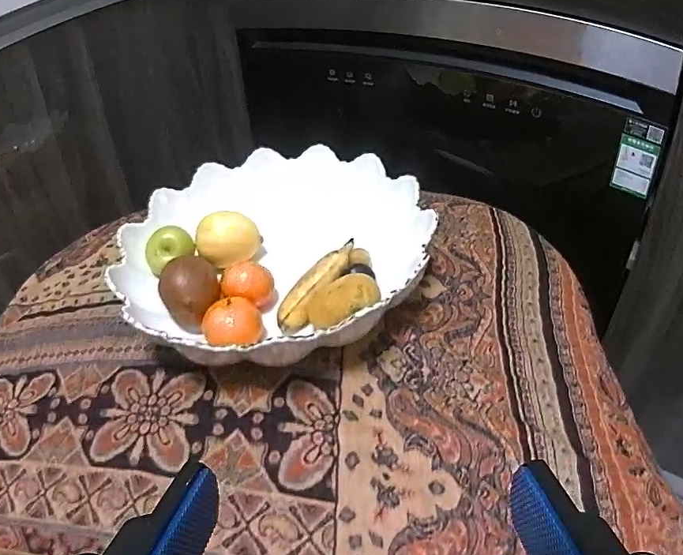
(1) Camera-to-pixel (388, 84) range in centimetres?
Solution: 57.2cm.
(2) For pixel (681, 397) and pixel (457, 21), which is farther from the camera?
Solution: Pixel (681, 397).
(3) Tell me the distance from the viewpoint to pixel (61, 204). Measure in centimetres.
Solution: 56.4cm.
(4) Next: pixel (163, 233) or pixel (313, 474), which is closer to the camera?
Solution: Pixel (313, 474).
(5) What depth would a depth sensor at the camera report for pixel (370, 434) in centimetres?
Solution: 31.7cm.
